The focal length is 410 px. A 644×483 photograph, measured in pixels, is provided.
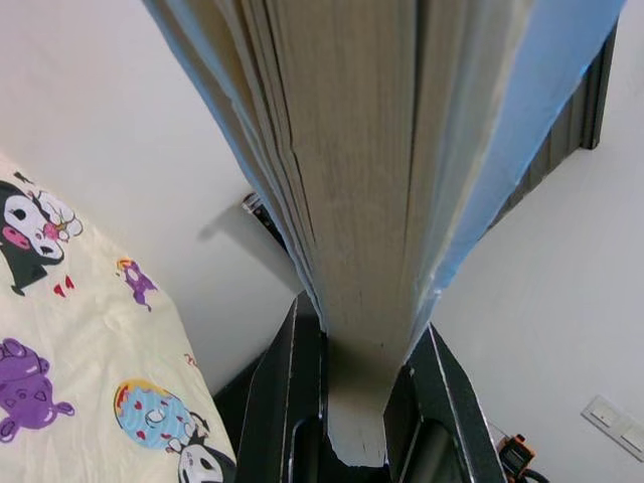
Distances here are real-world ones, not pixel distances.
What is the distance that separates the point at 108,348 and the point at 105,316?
8.4 centimetres

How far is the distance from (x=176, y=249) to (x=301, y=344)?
0.882 metres

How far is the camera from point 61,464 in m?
0.428

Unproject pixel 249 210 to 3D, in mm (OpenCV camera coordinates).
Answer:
(-174, -61, 956)

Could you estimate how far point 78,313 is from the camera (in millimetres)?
661

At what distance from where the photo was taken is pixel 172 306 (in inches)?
37.30

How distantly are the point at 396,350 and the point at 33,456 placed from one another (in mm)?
493

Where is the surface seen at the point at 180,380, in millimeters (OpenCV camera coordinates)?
(-279, 279, 800)

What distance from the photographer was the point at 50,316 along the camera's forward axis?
0.596 m

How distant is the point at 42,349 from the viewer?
1.744 ft

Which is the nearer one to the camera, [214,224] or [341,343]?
[341,343]

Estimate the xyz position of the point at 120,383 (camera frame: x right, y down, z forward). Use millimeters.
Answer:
(-308, 222, 622)

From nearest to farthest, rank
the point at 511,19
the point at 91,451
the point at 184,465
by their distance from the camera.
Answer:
the point at 511,19
the point at 91,451
the point at 184,465

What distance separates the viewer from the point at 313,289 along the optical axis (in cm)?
6.7

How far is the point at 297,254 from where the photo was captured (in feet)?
0.212

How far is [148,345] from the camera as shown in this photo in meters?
0.796

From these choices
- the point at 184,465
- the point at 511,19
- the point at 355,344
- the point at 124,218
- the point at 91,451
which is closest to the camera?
the point at 511,19

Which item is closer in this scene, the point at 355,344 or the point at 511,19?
the point at 511,19

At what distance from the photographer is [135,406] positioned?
2.008 feet

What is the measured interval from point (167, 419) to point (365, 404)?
68.5 cm

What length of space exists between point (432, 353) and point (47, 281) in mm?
727

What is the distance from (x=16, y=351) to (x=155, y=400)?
0.245 m

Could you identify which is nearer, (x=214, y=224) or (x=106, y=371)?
(x=106, y=371)
